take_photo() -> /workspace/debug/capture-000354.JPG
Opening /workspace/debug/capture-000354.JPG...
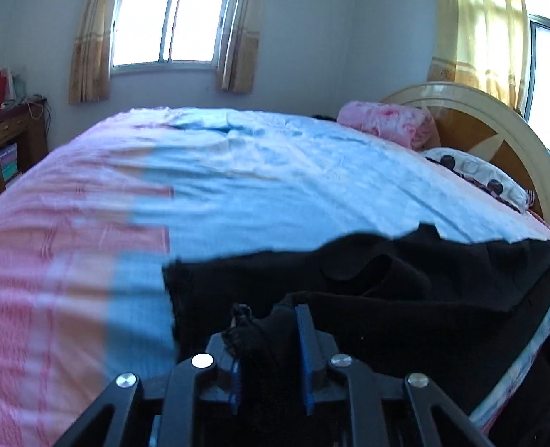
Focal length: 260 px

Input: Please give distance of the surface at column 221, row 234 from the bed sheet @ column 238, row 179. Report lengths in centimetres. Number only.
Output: 16.7
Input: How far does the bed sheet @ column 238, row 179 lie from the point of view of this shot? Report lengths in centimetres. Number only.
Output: 40.6
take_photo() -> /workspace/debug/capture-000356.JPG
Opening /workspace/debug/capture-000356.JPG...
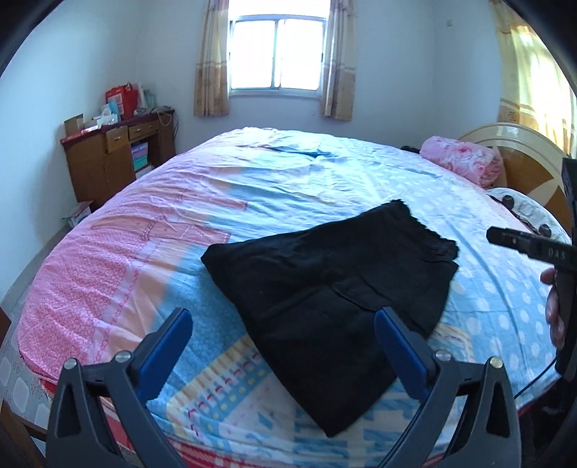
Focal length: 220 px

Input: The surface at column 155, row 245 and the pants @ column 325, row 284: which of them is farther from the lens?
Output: surface at column 155, row 245
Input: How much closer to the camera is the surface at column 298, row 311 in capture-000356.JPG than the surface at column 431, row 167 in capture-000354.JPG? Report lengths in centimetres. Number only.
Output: 71.8
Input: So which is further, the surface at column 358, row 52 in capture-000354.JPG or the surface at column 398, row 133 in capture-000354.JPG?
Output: surface at column 358, row 52 in capture-000354.JPG
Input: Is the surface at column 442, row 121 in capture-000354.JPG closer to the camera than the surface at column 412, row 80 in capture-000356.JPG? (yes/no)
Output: Yes.
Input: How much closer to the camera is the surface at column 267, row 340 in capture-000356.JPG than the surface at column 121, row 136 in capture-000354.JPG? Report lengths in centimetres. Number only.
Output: 31.8
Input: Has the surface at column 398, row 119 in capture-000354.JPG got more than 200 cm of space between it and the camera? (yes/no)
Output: No.
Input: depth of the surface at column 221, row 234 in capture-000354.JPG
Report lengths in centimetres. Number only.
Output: 26.1
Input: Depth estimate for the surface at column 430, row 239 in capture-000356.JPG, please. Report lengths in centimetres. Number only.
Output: 28.2
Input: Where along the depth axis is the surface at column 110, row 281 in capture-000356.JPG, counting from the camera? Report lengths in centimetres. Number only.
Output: 22.1
